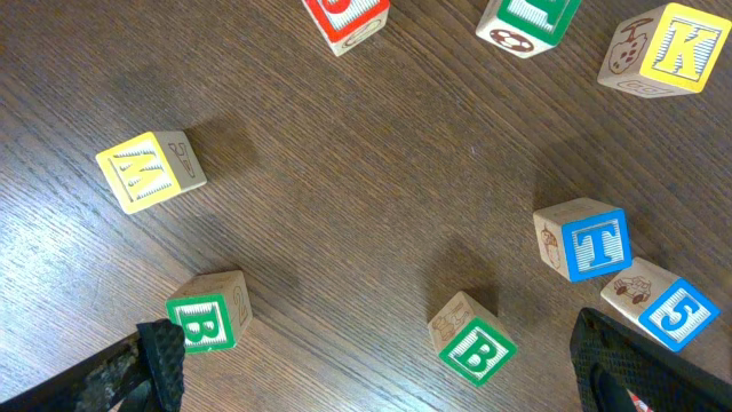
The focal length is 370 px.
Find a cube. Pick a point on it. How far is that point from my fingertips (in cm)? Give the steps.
Where the fingertips would meet: at (362, 338), depth ≈ 9.5 cm
Cube: at (151, 167), depth ≈ 16.8 cm
Ahead = object depth - fingertip depth = 16.8 - 9.5 = 7.3 cm
Right of the fingertips ≈ -9.6 cm
Down from the fingertips ≈ -5.1 cm
Distance = √(ahead² + right² + down²) = √(7.3² + (-9.6)² + (-5.1)²) = 13.1 cm
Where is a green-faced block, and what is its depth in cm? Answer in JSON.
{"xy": [476, 348], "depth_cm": 18.6}
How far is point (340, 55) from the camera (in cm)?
18.7
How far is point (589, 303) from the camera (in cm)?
21.4
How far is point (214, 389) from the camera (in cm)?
22.5
